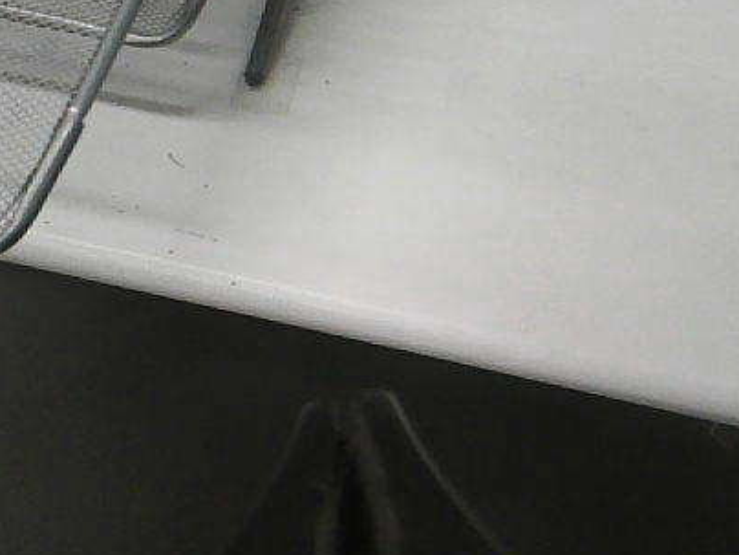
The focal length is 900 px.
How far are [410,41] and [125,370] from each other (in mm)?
794

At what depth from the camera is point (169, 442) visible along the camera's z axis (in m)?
1.11

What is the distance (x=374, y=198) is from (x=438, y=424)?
0.66 m

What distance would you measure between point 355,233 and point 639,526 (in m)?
0.74

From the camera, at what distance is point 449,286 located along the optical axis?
1.308 feet

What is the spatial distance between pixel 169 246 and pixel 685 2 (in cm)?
31.1

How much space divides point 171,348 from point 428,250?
0.80 metres

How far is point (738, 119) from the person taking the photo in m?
0.46

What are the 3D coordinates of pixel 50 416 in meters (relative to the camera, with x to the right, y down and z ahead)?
(-0.394, 0.171, 1.116)

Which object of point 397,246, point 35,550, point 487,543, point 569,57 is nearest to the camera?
point 487,543

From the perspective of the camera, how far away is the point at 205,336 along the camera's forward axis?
1.14 m

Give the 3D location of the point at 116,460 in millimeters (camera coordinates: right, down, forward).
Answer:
(-307, 221, 1102)

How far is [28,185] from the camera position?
0.28 metres

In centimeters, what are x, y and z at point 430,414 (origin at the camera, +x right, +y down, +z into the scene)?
(7.0, 15.6, 104.4)

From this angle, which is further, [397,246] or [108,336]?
[108,336]

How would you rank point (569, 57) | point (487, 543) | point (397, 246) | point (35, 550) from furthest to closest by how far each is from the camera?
point (35, 550), point (569, 57), point (397, 246), point (487, 543)

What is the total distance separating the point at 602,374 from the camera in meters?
0.39

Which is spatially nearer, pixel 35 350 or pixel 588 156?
pixel 588 156

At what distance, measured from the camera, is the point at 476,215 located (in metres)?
0.42

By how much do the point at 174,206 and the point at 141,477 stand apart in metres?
0.76

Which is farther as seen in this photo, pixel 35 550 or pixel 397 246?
pixel 35 550

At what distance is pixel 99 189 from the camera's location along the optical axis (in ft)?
1.35

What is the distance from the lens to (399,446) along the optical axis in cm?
9.9
